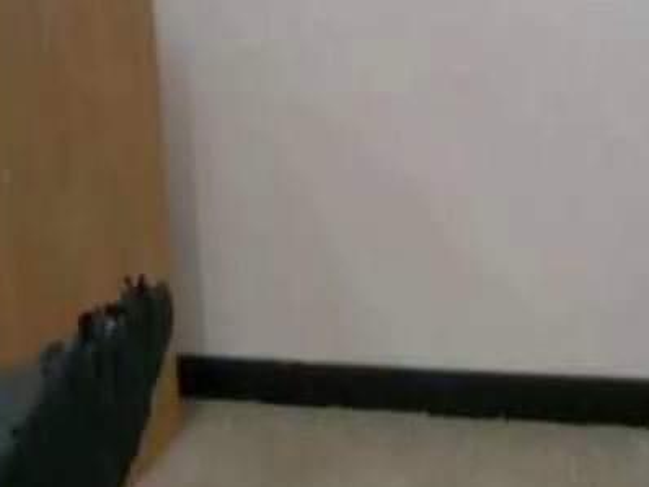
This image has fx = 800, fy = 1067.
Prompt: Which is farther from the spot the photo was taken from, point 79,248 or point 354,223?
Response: point 354,223

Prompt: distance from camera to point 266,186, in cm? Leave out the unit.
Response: 105.1

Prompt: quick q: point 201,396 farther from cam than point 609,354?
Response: yes

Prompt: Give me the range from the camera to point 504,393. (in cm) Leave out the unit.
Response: 99.1

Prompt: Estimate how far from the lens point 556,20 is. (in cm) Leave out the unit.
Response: 92.5

